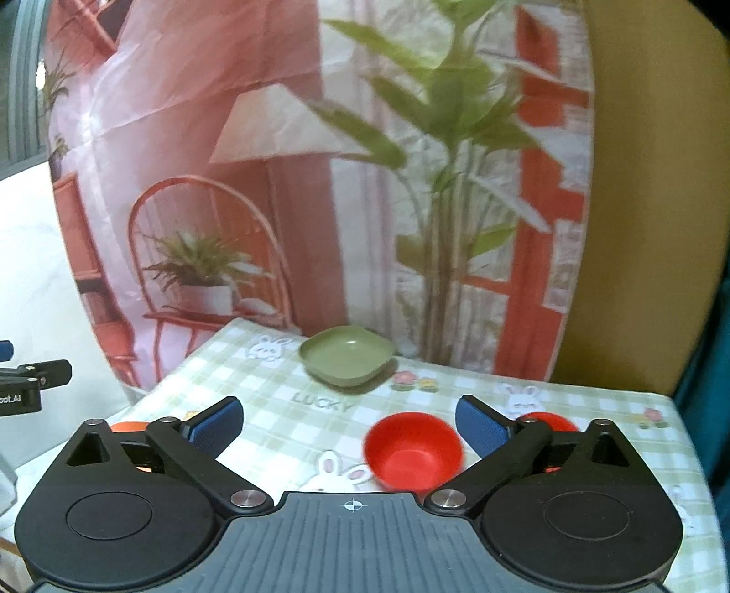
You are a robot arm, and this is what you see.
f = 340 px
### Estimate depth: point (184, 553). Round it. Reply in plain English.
In camera coordinates, point (184, 553) has a depth of 4 centimetres.

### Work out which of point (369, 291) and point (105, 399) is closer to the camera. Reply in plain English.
Out of point (369, 291) and point (105, 399), closest to the camera is point (369, 291).

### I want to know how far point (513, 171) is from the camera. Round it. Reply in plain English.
Relative to the camera, point (513, 171) sits at a depth of 42 centimetres.

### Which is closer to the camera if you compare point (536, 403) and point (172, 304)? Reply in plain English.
From the camera's viewpoint, the closer of point (536, 403) and point (172, 304) is point (536, 403).

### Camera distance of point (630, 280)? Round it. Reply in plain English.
Along the camera's viewing axis, point (630, 280) is 43 centimetres out.

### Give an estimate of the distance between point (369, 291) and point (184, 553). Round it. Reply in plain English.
The direct distance between point (369, 291) and point (184, 553) works out to 58 centimetres.

